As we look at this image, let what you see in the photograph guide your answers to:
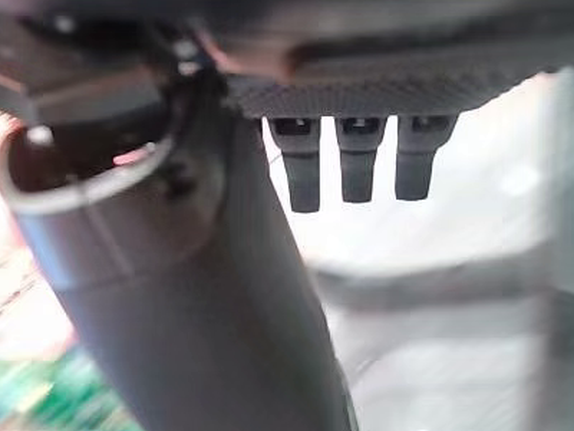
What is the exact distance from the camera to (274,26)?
4.9cm

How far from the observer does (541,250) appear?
0.211 m

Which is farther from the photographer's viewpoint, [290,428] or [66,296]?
[290,428]

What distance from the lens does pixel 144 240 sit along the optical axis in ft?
0.177

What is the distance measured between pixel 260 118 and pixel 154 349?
0.038 metres

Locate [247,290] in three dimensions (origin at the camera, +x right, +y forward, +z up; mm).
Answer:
(-6, 62, -11)

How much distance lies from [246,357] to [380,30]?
4.9 cm

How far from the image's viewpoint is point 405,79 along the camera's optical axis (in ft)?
0.191

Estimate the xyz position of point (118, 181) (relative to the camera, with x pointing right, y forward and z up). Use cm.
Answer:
(-1.9, 5.1, 0.4)

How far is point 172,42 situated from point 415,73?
0.098 feet

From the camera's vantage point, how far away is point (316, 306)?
0.084 m

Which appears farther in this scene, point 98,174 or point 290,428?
point 290,428

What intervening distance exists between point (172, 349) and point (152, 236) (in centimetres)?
1.9

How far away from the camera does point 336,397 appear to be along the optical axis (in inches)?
3.43

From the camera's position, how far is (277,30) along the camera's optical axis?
4.9 cm

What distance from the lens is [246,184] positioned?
6.0cm

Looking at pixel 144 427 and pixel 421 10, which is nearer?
pixel 421 10

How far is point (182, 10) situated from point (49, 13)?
1.5 cm

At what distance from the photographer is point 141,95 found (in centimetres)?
5.2

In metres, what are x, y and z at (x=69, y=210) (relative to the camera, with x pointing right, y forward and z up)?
(-0.024, 0.051, 0.000)
